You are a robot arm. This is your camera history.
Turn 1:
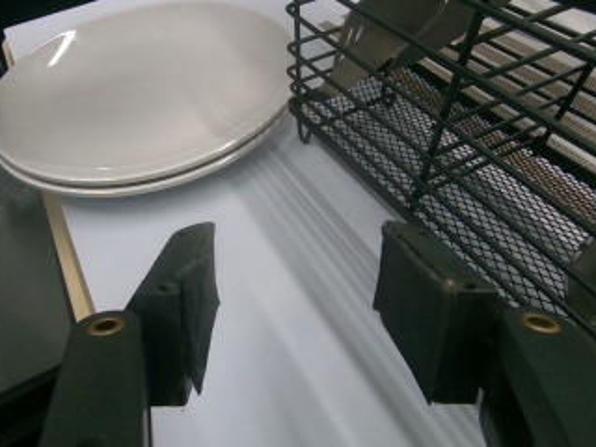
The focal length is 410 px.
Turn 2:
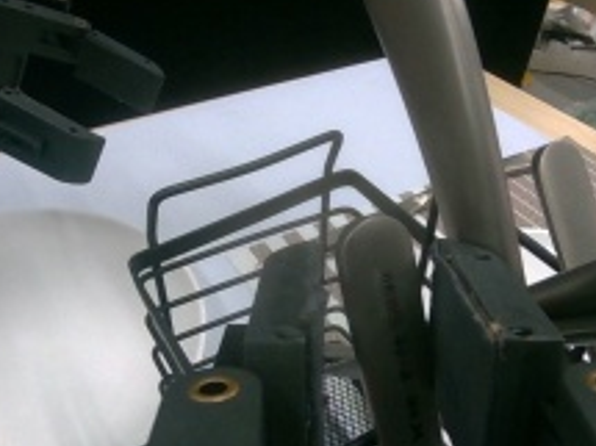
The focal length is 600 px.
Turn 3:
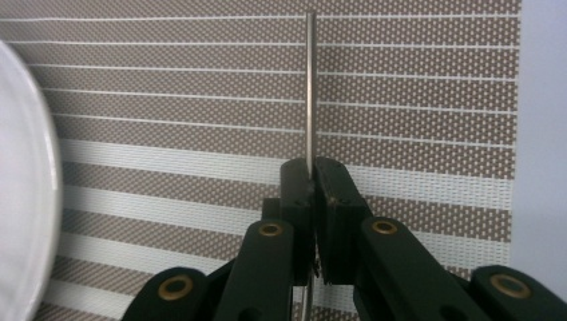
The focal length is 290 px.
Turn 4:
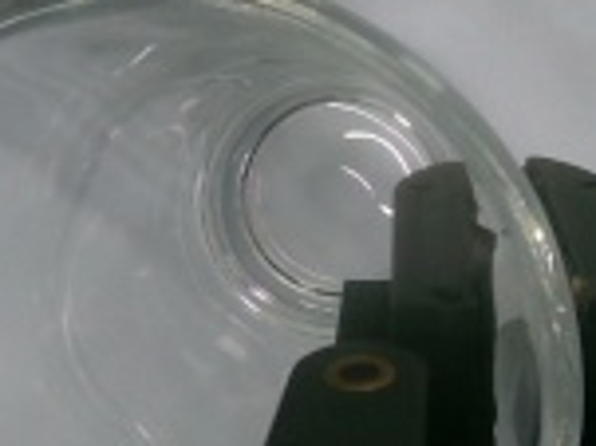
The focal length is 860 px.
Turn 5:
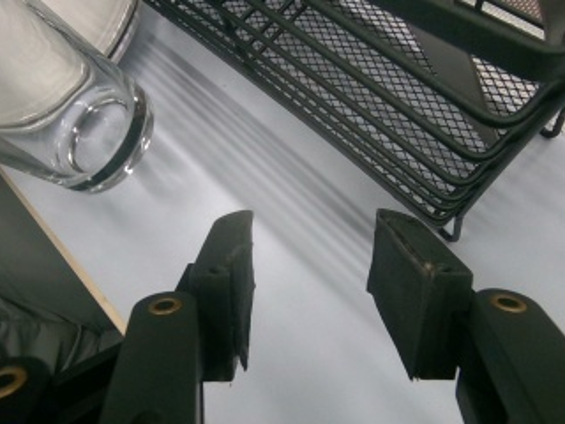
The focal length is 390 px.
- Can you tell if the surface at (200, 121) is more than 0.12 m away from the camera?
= Yes
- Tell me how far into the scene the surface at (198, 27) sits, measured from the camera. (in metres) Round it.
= 0.18
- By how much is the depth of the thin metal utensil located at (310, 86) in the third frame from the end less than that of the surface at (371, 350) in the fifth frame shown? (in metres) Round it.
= 0.07
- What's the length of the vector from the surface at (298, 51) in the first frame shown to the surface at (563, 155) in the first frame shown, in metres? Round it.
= 0.14
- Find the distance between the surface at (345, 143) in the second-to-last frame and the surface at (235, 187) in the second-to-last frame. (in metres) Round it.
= 0.02
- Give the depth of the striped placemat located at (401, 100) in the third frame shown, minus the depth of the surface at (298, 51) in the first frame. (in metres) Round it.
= -0.08
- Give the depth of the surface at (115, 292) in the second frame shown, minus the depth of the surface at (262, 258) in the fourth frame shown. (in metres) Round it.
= 0.15
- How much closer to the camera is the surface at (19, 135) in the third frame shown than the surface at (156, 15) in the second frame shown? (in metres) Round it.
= 1.15
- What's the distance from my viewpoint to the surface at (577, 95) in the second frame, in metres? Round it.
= 2.04
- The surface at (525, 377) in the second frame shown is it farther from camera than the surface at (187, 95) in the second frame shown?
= No
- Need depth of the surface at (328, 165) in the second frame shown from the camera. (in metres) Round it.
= 0.42
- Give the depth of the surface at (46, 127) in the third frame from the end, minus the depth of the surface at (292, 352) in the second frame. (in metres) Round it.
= 0.05
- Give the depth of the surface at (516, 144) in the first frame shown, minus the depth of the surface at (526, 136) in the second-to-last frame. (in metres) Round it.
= 0.07
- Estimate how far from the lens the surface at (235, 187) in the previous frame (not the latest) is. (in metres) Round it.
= 0.17
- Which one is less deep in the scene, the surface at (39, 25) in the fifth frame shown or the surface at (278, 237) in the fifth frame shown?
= surface at (39, 25) in the fifth frame shown
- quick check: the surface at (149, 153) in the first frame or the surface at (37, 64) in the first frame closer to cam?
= surface at (149, 153) in the first frame
